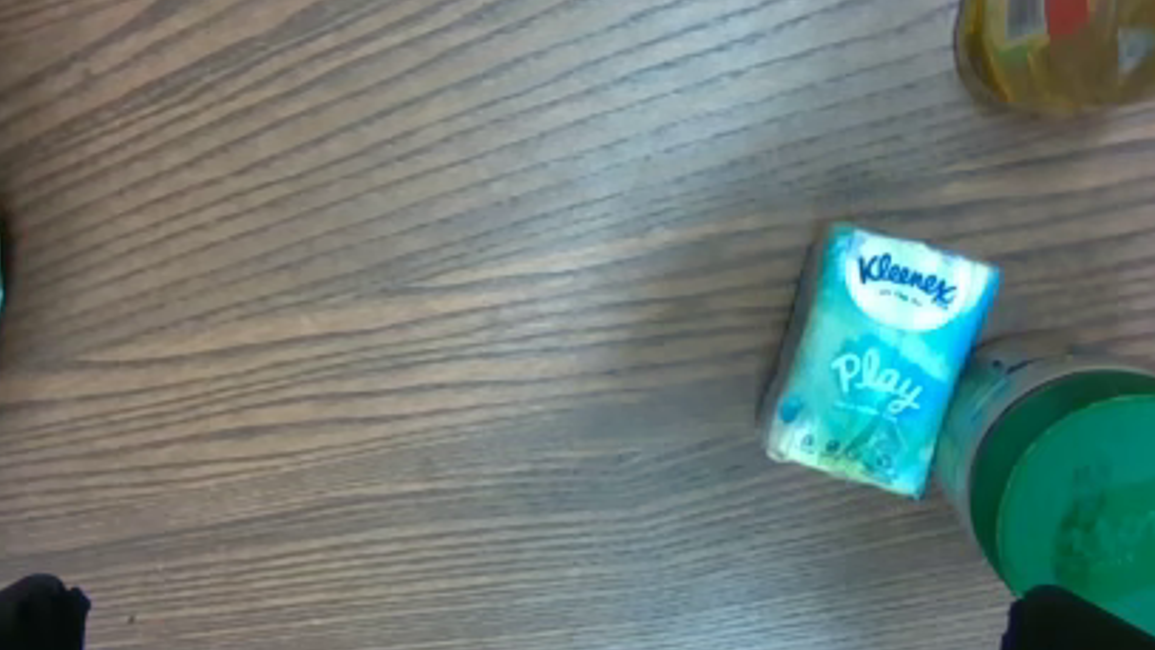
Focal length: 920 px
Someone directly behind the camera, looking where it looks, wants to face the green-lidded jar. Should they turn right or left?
right
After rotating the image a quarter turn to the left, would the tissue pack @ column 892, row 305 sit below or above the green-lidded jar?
below
